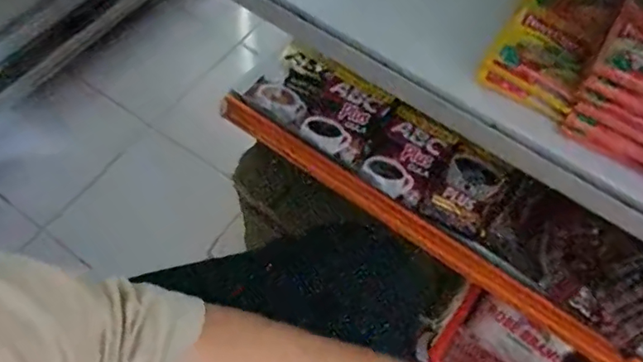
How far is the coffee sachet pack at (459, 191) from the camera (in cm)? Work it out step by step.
Edges: (491, 155), (446, 228)
True span ~ 9.4 cm
Span in pixels = sqrt((491 - 446)**2 + (228 - 155)**2) = 86 px
Focal length ~ 520 px
Distance = focal length * true span / span in pixels = 520 * 9.4 / 86 = 56.8 cm
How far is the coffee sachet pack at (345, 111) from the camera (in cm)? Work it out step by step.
Edges: (364, 80), (322, 152)
True span ~ 9.4 cm
Span in pixels = sqrt((364 - 322)**2 + (152 - 80)**2) = 83 px
Distance = focal length * true span / span in pixels = 520 * 9.4 / 83 = 58.9 cm
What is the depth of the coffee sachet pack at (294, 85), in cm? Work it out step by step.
Edges: (315, 51), (270, 117)
True span ~ 9.5 cm
Span in pixels = sqrt((315 - 270)**2 + (117 - 51)**2) = 80 px
Distance = focal length * true span / span in pixels = 520 * 9.5 / 80 = 61.8 cm
